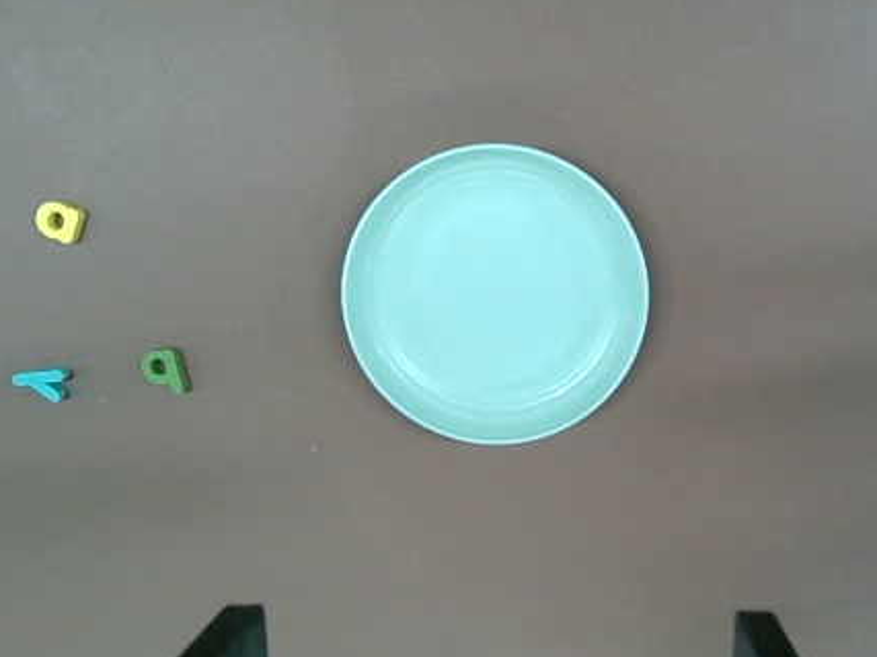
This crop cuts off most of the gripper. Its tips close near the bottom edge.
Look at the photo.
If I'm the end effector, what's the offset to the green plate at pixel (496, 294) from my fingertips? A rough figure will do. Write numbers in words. left three centimetres, up five centimetres, forward thirty-eight centimetres
